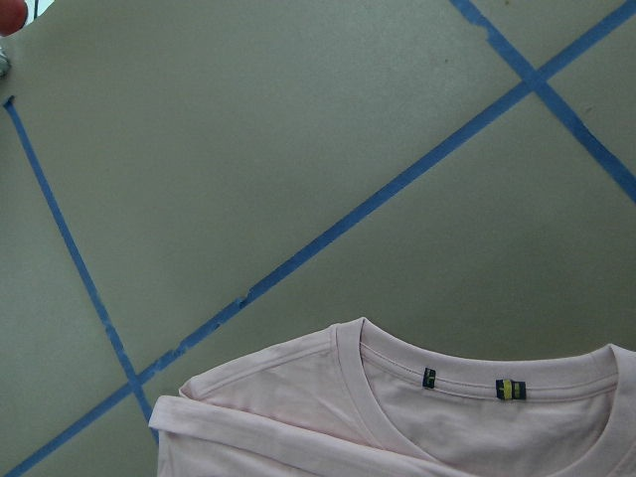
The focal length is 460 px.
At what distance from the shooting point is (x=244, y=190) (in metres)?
0.383

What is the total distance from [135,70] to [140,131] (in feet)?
0.210

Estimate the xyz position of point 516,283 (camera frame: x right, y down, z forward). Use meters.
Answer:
(0.128, 0.030, 0.300)

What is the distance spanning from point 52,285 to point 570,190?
45.6cm

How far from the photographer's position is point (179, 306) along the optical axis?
1.285 ft

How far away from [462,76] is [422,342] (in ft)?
0.625

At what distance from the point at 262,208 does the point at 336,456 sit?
0.638ft

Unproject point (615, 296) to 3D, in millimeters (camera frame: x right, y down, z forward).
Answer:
(180, 36, 279)

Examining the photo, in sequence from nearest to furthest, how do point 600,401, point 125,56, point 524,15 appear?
point 600,401
point 524,15
point 125,56

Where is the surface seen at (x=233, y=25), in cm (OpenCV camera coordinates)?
(-7.6, -18.8, 40.7)

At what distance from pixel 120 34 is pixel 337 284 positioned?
337 mm

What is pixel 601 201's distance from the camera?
28.7 centimetres

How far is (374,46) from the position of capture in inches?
14.01

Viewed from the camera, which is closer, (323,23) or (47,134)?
(323,23)

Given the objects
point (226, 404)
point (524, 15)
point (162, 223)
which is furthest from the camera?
point (162, 223)

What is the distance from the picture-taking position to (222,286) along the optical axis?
0.379m

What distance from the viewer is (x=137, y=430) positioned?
392mm

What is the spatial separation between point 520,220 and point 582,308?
0.217 ft

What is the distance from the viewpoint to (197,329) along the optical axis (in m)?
0.383

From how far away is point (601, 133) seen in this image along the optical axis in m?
0.292

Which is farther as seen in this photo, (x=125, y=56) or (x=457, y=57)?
(x=125, y=56)

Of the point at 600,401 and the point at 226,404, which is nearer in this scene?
the point at 600,401

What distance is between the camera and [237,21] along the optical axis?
40.7cm
